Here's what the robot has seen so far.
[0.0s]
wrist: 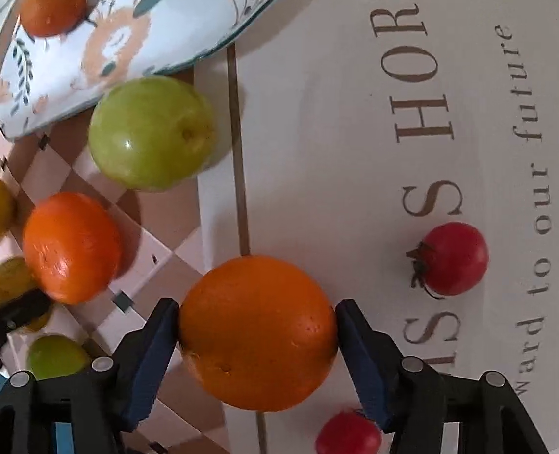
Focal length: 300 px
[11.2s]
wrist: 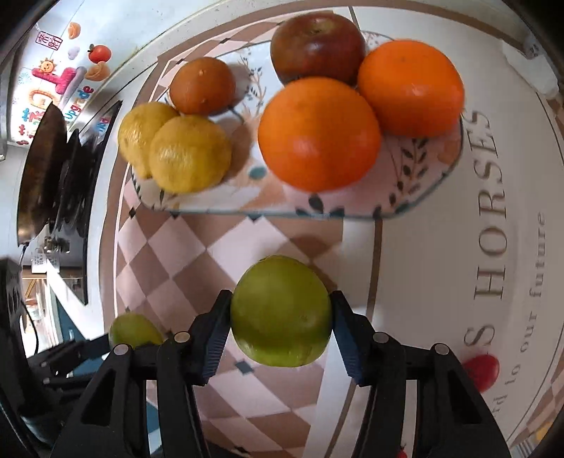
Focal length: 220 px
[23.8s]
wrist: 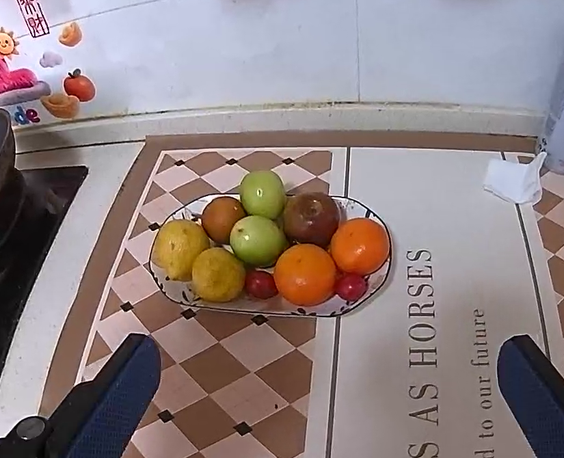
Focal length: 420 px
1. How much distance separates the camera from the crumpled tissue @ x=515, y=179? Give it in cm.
49.2
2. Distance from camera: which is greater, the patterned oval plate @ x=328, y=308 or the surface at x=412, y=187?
surface at x=412, y=187
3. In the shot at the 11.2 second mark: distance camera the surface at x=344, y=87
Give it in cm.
8.1
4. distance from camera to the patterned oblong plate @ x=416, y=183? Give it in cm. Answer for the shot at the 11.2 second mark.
9.4
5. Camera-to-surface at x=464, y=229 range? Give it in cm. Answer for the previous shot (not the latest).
10.1
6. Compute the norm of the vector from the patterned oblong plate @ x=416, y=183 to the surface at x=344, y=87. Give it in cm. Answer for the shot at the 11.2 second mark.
6.0
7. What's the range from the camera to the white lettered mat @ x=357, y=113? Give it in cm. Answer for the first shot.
12.6
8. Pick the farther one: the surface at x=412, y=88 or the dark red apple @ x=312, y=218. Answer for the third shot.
surface at x=412, y=88
